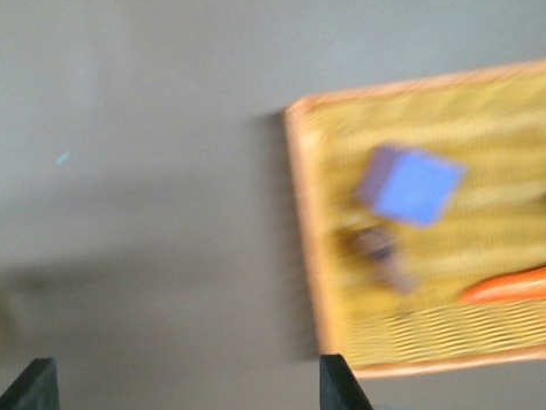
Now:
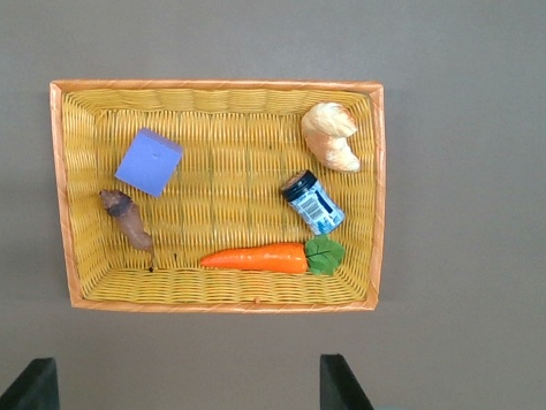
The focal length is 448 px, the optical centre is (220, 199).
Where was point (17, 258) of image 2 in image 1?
[230, 324]
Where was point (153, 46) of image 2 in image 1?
[378, 44]
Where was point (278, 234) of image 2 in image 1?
out of view
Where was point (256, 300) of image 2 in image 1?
out of view
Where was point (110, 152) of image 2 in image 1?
[342, 181]
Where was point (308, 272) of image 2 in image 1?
out of view
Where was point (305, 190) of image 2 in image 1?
out of view
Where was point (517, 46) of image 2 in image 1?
out of view
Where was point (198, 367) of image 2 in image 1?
out of view
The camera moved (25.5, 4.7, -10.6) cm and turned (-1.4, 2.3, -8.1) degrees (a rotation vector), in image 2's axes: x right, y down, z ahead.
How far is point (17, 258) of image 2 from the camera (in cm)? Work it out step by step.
In image 1: (230, 324)
Lens distortion: small
Without the rotation = (230, 324) rotated by (1.4, -2.3, 8.1) degrees = (195, 311)
Parallax in x = 195 - 17 = 178 px
Pixels from centre = 195 - 220 = -25 px
Depth = (focal length * move right - pixels from centre * move ahead) / parallax = (448 * 25.5 - (-25) * (-10.6)) / 178 = (11424 - 265) / 178 = 11159 / 178 = 62.7 cm
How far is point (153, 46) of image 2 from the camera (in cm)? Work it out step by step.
In image 1: (378, 44)
Lens distortion: small
Without the rotation = (378, 44) rotated by (1.4, -2.3, 8.1) degrees = (380, 56)
Parallax in x = 380 - 153 = 227 px
Pixels from centre = 380 - 220 = 160 px
Depth = (focal length * move right - pixels from centre * move ahead) / parallax = (448 * 25.5 - 160 * (-10.6)) / 227 = (11424 - (-1696)) / 227 = 13120 / 227 = 57.8 cm
